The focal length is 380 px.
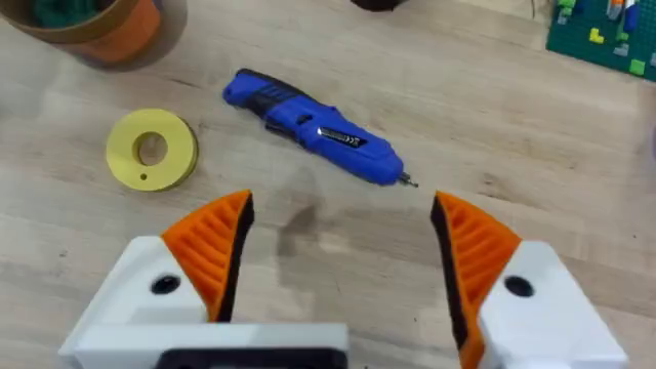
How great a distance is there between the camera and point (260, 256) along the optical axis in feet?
1.311

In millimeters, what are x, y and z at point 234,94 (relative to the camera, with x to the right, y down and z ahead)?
(-101, -88, 389)

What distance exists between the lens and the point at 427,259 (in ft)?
1.345

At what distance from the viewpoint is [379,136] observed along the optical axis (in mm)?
425

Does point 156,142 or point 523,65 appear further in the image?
point 523,65

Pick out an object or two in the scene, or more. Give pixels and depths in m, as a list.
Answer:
- screwdriver (319, 127): 0.380 m

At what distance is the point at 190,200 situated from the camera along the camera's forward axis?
40.3 centimetres

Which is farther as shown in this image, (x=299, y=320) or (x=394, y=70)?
(x=394, y=70)

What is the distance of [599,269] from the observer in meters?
0.419

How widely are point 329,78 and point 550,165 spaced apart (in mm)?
274

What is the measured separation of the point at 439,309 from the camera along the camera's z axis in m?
0.404

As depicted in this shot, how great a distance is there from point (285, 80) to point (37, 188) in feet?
0.942

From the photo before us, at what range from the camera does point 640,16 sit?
1.492 feet

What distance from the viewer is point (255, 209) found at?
15.98 inches

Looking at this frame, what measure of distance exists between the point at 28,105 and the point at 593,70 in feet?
2.128

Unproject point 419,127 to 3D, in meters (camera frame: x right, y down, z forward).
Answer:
(0.101, -0.059, 0.429)

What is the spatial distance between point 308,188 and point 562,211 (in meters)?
0.290
